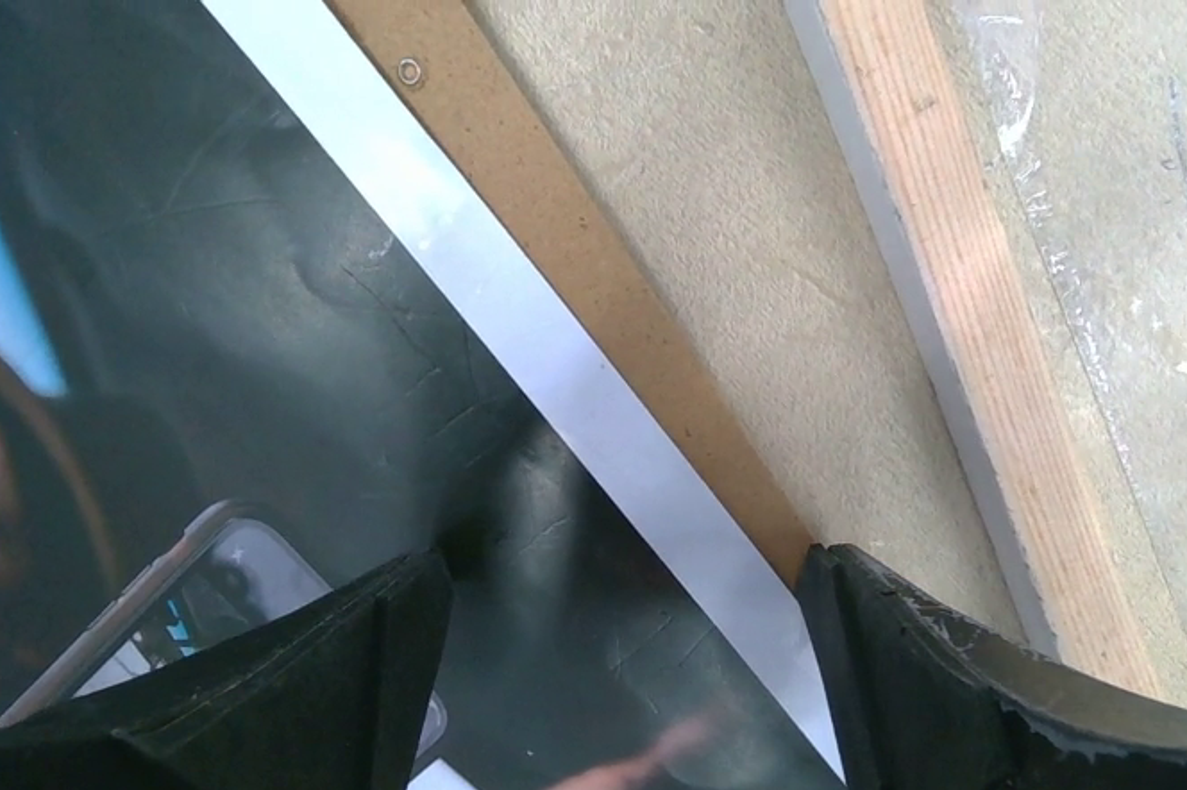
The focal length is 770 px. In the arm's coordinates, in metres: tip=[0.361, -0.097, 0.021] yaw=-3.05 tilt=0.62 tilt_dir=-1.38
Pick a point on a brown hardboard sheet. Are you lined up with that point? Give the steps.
Brown hardboard sheet: pixel (565, 197)
Going straight down, the gripper lands at: (633, 558)
Error right in the picture ≈ -0.011 m
Error up in the picture ≈ 0.068 m
Picture right, in the arm's axes = (cos(yaw), sin(yaw)) = (cos(-3.05), sin(-3.05)) = (-0.996, -0.091)
Picture up, in the arm's axes = (-sin(yaw), cos(yaw)) = (0.091, -0.996)
Move = error right × picture right + error up × picture up = -0.011 × (-0.996, -0.091) + 0.068 × (0.091, -0.996) = (0.017, -0.067) m
Target = tip + move = (0.361, -0.097) + (0.017, -0.067) = (0.378, -0.164) m
Length of the move = √(0.017² + (-0.067)²) = 0.069 m
Lined up (within 0.02 m)? 0.069 ≥ 0.02, so no
